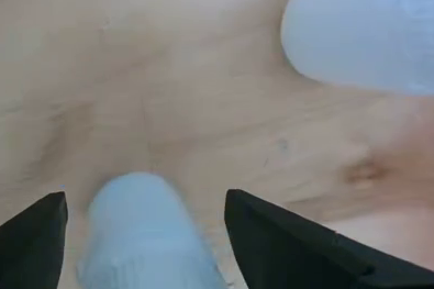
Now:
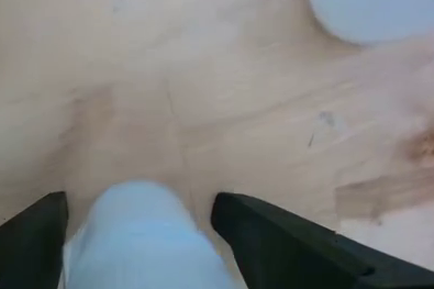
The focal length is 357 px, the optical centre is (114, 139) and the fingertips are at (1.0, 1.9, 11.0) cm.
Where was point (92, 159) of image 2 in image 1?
[72, 168]
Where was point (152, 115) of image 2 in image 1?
[128, 132]
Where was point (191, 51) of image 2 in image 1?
[169, 76]
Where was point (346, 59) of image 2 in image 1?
[307, 93]
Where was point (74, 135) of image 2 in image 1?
[55, 146]
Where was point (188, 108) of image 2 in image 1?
[161, 127]
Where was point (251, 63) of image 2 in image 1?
[221, 90]
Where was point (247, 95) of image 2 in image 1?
[215, 118]
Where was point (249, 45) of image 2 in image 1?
[222, 74]
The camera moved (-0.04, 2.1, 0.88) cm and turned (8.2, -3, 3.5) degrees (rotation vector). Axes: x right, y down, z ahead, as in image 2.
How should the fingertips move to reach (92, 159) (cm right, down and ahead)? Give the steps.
In image 1: (72, 168)
Lens distortion: small
With the camera's turn undone = (72, 168) rotated by (-8.2, 3, -3.5) degrees = (94, 222)
Disparity in y = 222 - 159 = 63 px
Pixels from centre = 222 - 139 = 83 px
Depth = (focal length * move down - pixels from centre * move ahead) / disparity = (357 * 2.1 - 83 * 0.88) / 63 = (749.7 - 73.04) / 63 = 676.66 / 63 = 10.7 cm
Right of the camera = (x - centre x) * depth / focal length = (92 - 114) * 10.7 / 357 = -0.7 cm
Down from the camera = (y - centre y) * depth / focal length = (159 - 139) * 10.7 / 357 = 0.6 cm
Offset = (right, down, depth) - fingertips = (-0.7, 0.6, 10.7) - (1.0, 1.9, 11.0) = (-1.7, -1.3, -0.3) cm
Between the fingers? maybe
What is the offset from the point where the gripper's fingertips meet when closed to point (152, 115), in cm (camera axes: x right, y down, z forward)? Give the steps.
In image 1: (128, 132)
Lens distortion: small
With the camera's turn undone = (128, 132) rotated by (-8.2, 3, -3.5) degrees = (148, 182)
Disparity in y = 182 - 115 = 67 px
Pixels from centre = 182 - 139 = 43 px
Depth = (focal length * move down - pixels from centre * move ahead) / disparity = (357 * 2.1 - 43 * 0.88) / 67 = (749.7 - 37.84) / 67 = 711.86 / 67 = 10.6 cm
Right of the camera = (x - centre x) * depth / focal length = (152 - 114) * 10.6 / 357 = 1.1 cm
Down from the camera = (y - centre y) * depth / focal length = (115 - 139) * 10.6 / 357 = -0.7 cm
Offset = (right, down, depth) - fingertips = (1.1, -0.7, 10.6) - (1.0, 1.9, 11.0) = (0.1, -2.6, -0.4) cm
Between the fingers? no
